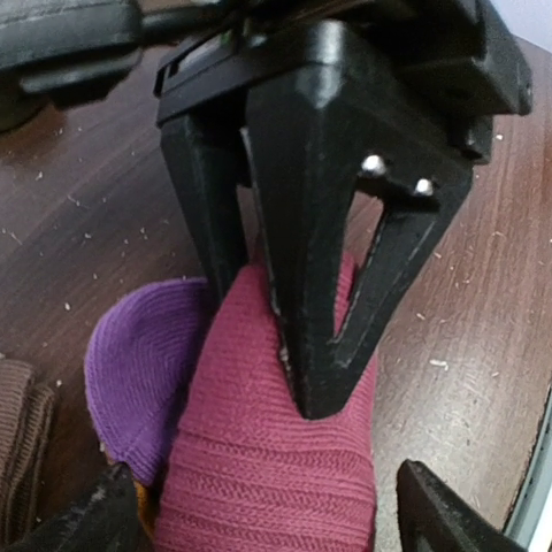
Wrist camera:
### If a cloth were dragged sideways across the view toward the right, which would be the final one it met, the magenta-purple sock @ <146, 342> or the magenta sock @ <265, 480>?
The magenta sock

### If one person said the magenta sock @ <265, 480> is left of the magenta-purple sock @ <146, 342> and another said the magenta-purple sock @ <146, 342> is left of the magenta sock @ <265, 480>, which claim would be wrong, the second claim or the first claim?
The first claim

